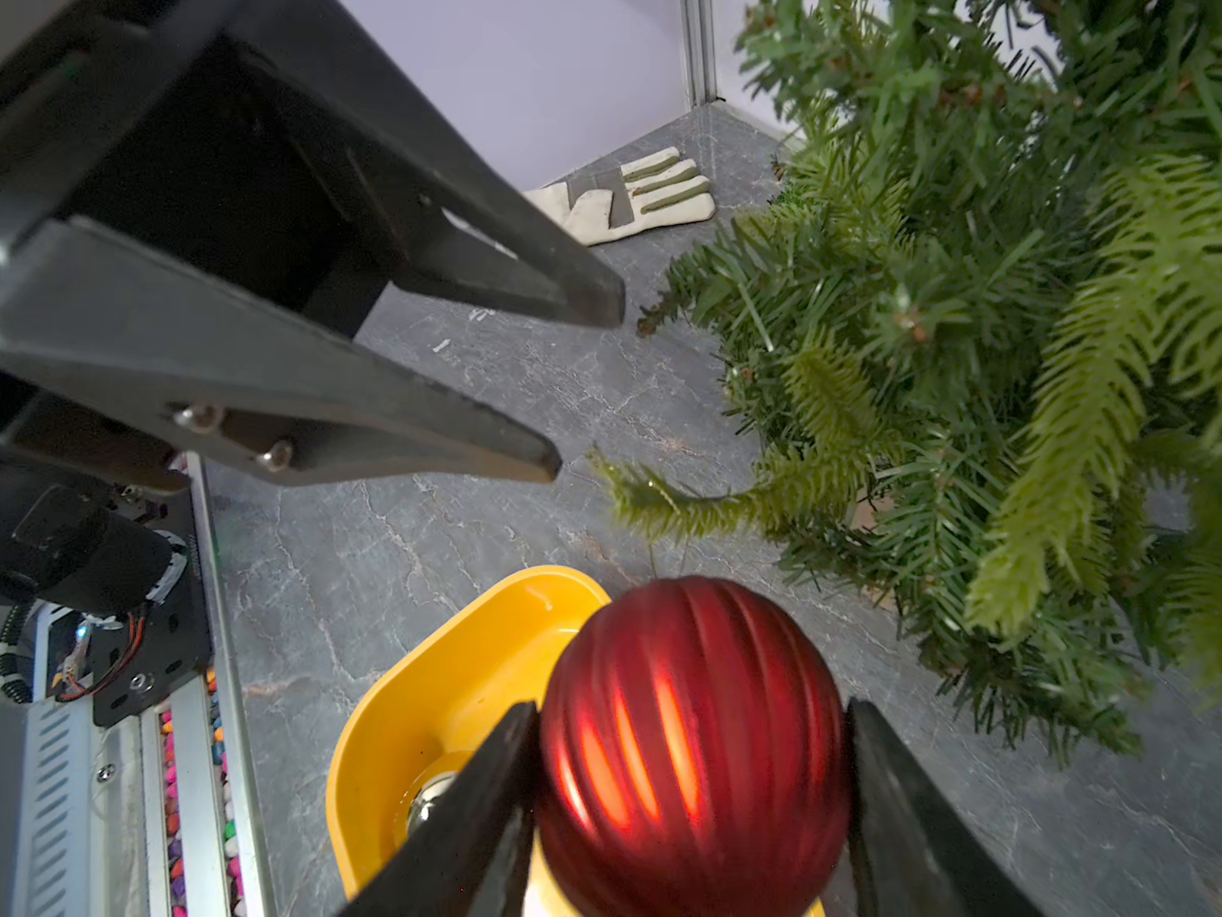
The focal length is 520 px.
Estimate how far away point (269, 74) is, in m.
0.09
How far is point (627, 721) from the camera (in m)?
0.07
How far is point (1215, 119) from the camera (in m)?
0.11
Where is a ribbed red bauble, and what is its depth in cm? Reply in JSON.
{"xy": [691, 809], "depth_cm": 6.9}
